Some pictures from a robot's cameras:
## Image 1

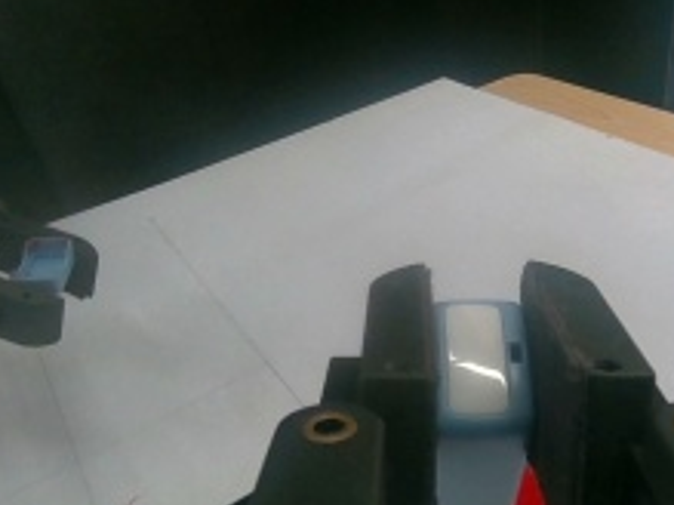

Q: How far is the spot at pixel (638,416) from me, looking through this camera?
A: about 0.065m
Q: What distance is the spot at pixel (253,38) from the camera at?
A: about 1.276m
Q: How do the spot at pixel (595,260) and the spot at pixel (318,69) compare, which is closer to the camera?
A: the spot at pixel (595,260)
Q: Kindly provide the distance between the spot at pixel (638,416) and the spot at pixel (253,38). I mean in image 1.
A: about 1.291m
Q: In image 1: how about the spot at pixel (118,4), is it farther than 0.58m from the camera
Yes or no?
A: yes
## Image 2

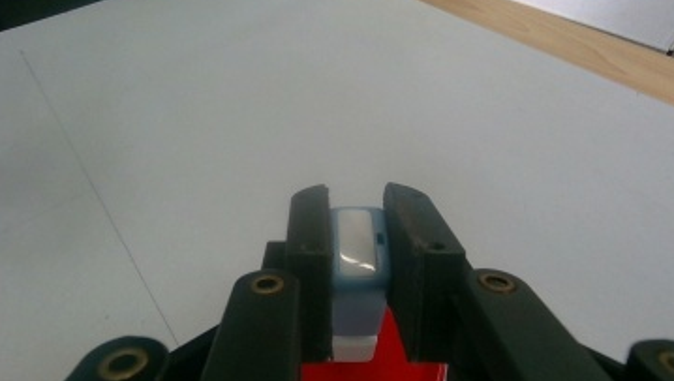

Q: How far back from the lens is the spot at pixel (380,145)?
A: about 0.238m
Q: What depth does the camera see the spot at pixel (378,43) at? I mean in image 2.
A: about 0.314m
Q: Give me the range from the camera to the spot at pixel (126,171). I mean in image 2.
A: about 0.230m
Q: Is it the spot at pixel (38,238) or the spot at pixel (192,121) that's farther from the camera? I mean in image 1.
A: the spot at pixel (192,121)
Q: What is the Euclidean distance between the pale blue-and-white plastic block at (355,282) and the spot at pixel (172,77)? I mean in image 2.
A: about 0.267m
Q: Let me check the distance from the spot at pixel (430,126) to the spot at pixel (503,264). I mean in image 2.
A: about 0.097m
